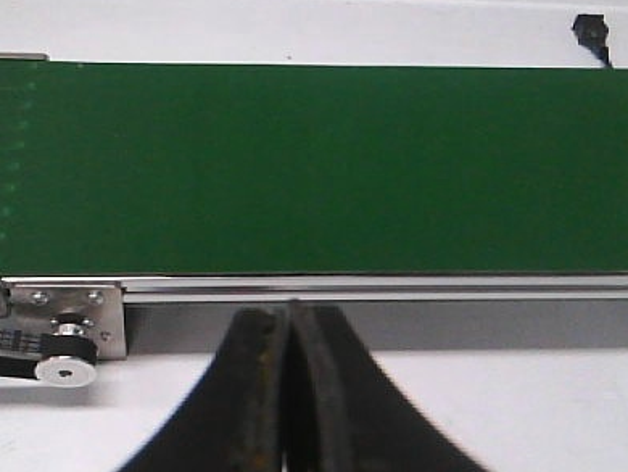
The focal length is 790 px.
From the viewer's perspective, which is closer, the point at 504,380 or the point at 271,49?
the point at 504,380

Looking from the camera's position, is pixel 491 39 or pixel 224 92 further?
pixel 491 39

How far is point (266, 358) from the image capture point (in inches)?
4.03

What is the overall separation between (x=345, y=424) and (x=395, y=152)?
0.346 m

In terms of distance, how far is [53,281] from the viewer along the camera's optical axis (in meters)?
0.354

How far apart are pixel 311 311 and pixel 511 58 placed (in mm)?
517

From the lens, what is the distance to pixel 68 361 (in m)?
0.360

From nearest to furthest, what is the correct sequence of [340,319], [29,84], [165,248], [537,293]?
[340,319], [165,248], [537,293], [29,84]

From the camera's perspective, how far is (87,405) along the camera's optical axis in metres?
0.394

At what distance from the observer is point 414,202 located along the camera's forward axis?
402mm

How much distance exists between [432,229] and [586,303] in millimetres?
128

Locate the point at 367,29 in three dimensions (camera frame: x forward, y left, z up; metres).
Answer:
(0.596, -0.041, 0.157)

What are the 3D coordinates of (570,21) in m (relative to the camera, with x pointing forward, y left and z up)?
(0.625, -0.203, 0.170)

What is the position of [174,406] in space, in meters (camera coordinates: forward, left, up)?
(0.400, 0.070, -0.085)

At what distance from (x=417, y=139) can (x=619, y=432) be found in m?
0.180

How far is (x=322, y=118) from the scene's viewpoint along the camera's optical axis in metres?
0.432

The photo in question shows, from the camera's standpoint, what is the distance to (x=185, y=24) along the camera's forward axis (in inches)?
22.76

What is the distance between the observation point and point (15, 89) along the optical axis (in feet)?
1.386

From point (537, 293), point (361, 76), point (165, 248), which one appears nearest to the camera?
point (165, 248)

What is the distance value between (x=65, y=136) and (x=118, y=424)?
5.84 inches

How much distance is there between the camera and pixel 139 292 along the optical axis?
1.197ft

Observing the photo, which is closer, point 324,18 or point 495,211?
point 495,211

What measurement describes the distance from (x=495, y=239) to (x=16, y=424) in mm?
248
